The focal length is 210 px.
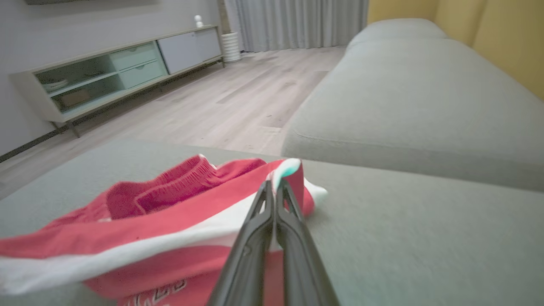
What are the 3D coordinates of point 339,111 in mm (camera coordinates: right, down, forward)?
(151, -132, 470)

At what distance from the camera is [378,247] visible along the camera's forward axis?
0.18 metres

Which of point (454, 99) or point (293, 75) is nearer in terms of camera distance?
point (454, 99)

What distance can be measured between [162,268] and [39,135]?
2311 millimetres

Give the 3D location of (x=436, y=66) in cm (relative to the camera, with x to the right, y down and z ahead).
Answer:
(48.4, -30.4, 59.8)

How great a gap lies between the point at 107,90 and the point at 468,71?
2.41 meters

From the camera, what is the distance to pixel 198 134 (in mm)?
1297

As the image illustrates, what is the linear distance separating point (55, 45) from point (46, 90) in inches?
17.54

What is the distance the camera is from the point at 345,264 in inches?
6.76

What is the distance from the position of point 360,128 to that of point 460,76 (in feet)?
1.21

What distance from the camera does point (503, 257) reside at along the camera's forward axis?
16.0 cm

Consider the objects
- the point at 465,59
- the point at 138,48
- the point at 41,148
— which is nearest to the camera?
the point at 465,59

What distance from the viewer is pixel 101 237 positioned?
136 mm

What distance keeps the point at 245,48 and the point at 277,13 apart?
2.509ft

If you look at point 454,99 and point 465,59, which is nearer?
point 454,99

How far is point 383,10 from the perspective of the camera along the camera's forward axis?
1984 millimetres

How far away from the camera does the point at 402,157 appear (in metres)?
0.38

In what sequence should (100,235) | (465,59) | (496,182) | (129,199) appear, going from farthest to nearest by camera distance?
(465,59)
(496,182)
(129,199)
(100,235)

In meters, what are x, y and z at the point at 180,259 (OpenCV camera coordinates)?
(-0.059, 0.057, 0.133)

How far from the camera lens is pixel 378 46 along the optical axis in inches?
36.25

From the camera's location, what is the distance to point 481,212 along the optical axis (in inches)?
8.02

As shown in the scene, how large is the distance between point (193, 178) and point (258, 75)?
2249mm

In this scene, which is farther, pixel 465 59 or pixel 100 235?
pixel 465 59
